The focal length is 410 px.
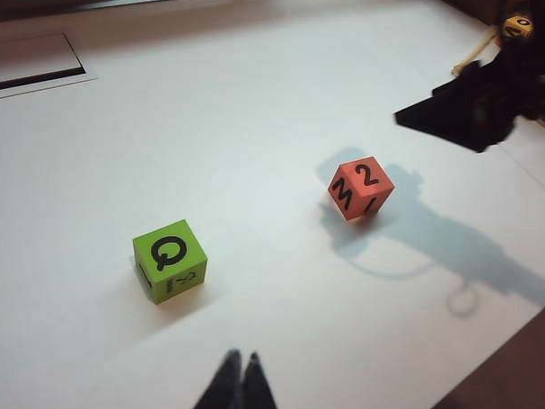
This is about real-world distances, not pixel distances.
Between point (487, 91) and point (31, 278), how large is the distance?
0.42 m

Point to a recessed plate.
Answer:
(34,64)

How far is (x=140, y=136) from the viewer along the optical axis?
20.59 inches

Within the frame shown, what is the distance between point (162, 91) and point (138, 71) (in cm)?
5.0

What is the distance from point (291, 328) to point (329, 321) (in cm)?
4.2

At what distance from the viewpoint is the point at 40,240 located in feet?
1.37

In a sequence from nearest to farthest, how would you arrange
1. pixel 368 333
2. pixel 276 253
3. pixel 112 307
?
1. pixel 112 307
2. pixel 368 333
3. pixel 276 253

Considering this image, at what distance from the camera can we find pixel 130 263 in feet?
1.38

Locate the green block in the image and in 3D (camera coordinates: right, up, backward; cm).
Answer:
[170, 261], at (-9.3, -5.2, -37.5)

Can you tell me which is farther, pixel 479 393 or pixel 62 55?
pixel 62 55

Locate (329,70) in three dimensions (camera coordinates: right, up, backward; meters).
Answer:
(0.097, 0.225, -0.685)

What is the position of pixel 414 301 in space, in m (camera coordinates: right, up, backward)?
(0.160, -0.109, -0.455)

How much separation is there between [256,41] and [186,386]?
54.8 cm

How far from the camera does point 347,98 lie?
649 mm

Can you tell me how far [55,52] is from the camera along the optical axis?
58.3cm

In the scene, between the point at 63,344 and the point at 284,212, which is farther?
the point at 284,212

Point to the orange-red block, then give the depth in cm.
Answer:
(359, 189), 47.0 cm

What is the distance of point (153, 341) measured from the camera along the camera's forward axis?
381 millimetres

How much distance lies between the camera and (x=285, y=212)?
0.49 m

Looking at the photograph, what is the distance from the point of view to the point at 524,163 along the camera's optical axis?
2.094ft
